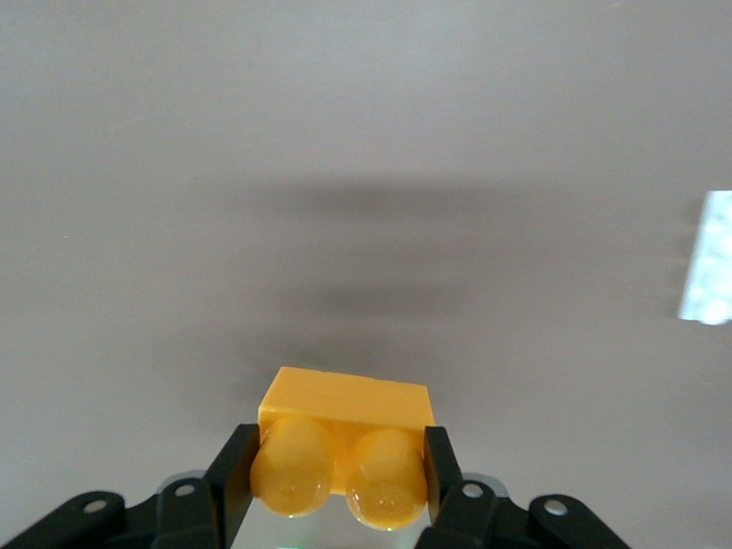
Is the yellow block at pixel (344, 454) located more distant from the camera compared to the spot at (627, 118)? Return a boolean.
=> false
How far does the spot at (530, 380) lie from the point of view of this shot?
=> 47.4 centimeters
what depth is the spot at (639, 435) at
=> 49.4 centimeters
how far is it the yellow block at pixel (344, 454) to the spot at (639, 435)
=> 48.1 centimeters
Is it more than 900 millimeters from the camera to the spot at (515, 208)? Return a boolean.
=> false
